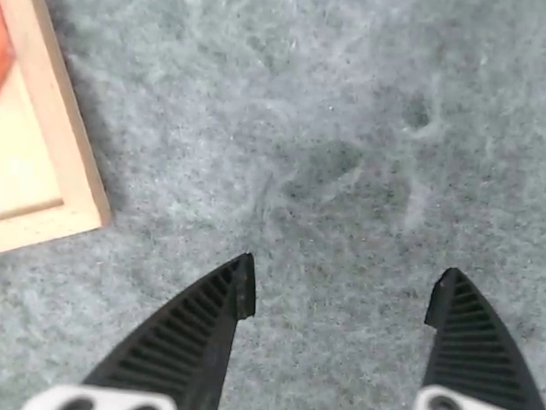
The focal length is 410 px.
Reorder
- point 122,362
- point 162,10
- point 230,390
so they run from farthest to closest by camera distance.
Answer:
point 230,390
point 162,10
point 122,362

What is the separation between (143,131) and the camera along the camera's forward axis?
0.448ft

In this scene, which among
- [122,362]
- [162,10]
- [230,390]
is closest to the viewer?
[122,362]

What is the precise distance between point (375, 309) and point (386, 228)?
3.0 centimetres

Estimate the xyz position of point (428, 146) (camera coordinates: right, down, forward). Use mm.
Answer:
(53, -20, 140)

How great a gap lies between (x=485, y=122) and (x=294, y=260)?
81 mm

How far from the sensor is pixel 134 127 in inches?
5.36

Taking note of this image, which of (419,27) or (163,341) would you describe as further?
(419,27)

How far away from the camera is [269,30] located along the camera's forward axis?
132 mm

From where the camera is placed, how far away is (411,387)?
154 mm

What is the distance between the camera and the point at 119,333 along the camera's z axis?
14.7 cm

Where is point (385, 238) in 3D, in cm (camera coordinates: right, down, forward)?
(4.0, 1.2, 14.5)

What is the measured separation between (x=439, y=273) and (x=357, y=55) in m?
0.08

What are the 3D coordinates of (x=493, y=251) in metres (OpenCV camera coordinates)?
(0.079, 0.017, 0.147)

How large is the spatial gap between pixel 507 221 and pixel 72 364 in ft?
0.54

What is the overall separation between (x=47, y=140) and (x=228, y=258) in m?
0.07

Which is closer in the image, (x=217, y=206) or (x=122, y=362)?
(x=122, y=362)

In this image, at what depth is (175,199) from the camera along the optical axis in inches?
5.54

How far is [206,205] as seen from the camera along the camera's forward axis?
0.14 meters

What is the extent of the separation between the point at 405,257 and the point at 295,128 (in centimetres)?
6.1

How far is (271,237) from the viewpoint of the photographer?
14.3 centimetres

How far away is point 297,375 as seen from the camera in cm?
15.1
